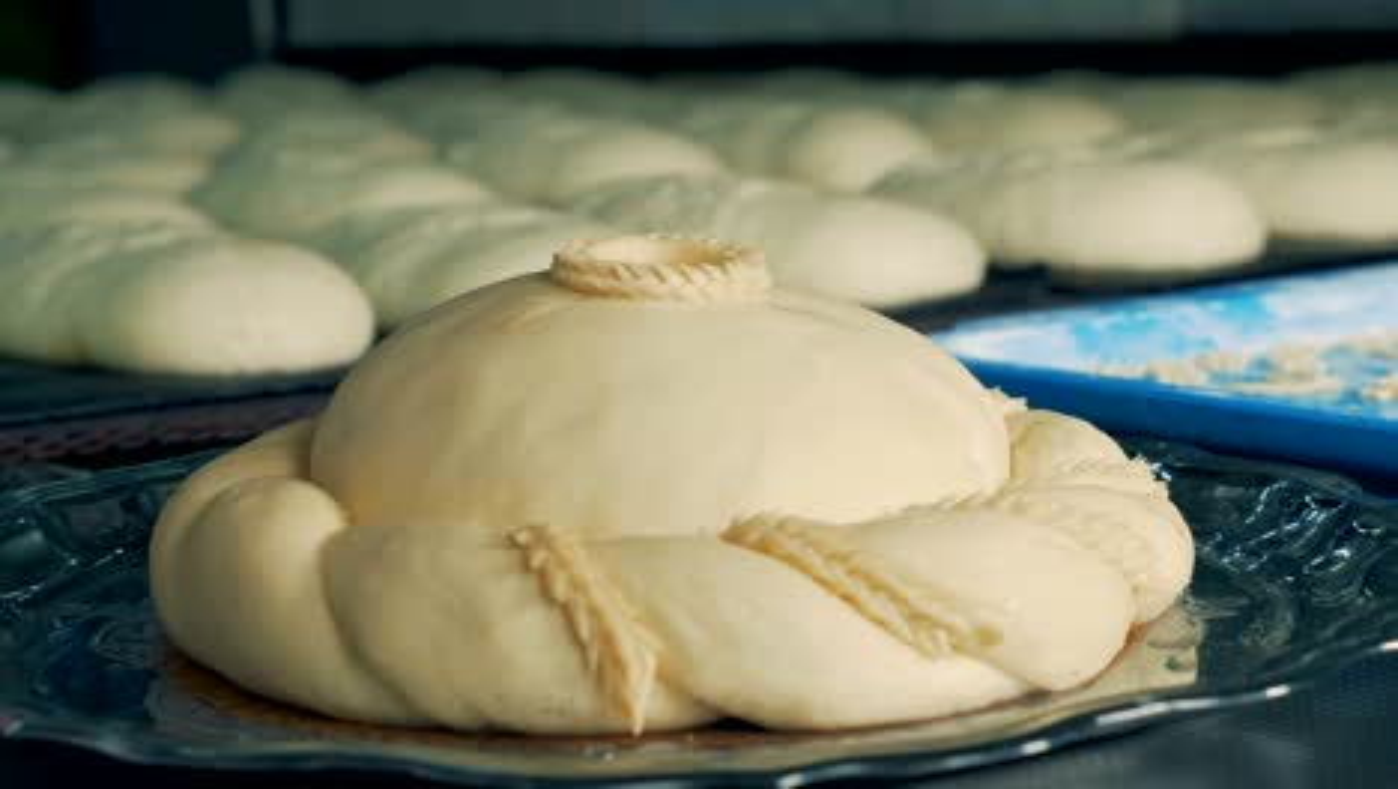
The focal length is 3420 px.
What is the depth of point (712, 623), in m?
0.846
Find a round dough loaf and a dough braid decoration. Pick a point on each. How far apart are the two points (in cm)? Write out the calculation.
Round dough loaf: pixel (661, 515), depth ≈ 88.2 cm
Dough braid decoration: pixel (664, 605), depth ≈ 84.6 cm
Gap in the image plane ≈ 2.1 cm
Depth gap = 88.2 − 84.6 = 3.6 cm
Total distance = √(gap in the image plane² + depth gap²) = √(2.1² + 3.6²) = 4.2 cm
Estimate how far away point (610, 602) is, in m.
0.845
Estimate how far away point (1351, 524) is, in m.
0.951
